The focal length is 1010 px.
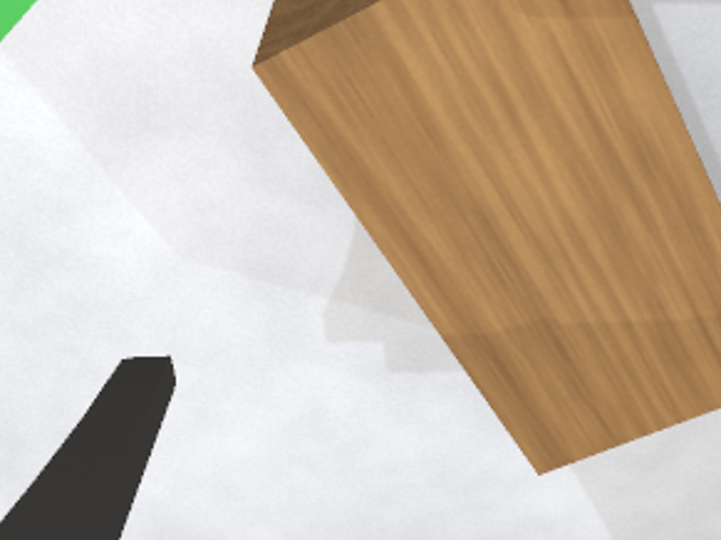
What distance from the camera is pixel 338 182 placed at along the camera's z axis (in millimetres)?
174

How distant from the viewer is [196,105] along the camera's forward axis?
0.691ft

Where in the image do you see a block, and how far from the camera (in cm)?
(524, 162), 16.9 cm

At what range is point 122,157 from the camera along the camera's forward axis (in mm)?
219

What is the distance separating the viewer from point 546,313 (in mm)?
189

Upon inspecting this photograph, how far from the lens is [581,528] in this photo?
285 millimetres

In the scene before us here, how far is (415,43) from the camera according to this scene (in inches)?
6.21
